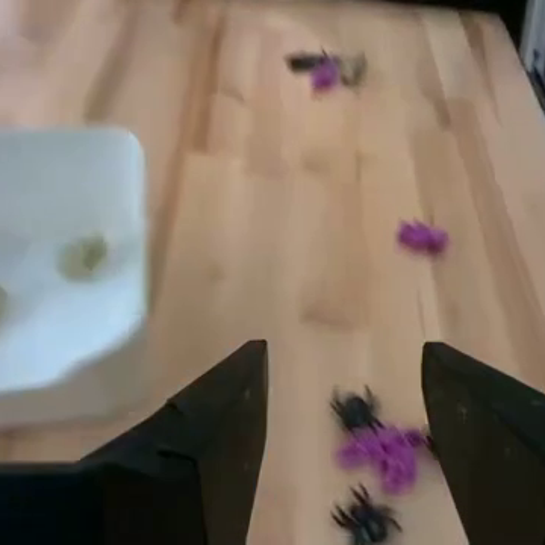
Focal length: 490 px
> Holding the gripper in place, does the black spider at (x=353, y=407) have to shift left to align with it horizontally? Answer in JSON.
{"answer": true}
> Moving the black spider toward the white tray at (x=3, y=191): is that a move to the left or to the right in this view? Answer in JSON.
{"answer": "left"}
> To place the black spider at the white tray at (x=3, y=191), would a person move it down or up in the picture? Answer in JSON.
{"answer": "up"}
